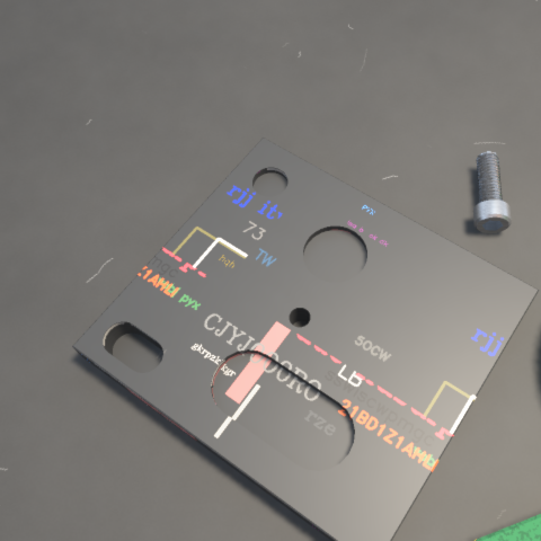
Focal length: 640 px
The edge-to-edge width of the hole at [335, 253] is 0.03 meters.
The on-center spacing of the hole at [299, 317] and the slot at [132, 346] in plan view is 0.06 meters.
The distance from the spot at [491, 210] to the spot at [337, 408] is 0.10 meters.
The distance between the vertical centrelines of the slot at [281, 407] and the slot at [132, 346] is 0.06 meters.
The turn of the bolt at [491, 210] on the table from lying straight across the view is 85°.
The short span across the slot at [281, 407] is 0.03 meters.
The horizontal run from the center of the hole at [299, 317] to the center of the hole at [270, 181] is 0.07 meters.
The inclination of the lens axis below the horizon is 62°.
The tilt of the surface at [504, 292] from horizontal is 0°.
